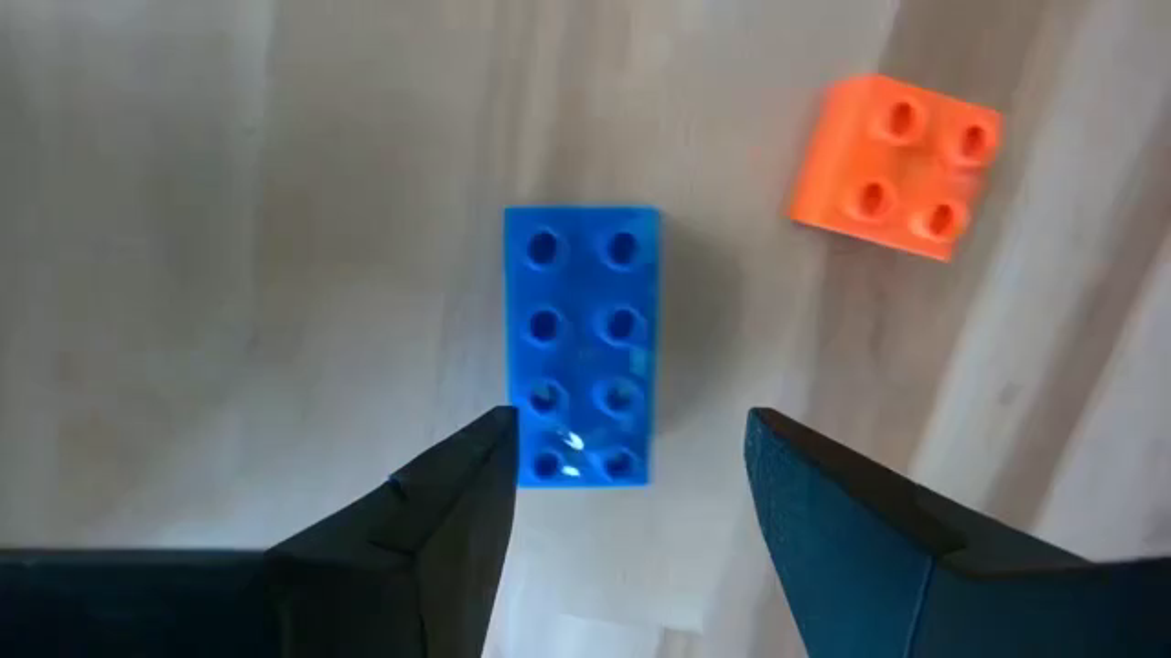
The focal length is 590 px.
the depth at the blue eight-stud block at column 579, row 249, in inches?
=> 5 in
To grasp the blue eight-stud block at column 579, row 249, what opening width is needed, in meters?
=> 0.03 m
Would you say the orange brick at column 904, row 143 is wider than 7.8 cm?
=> no
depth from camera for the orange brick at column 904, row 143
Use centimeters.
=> 12 cm
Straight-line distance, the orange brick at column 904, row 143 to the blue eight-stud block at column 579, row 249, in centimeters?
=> 7 cm
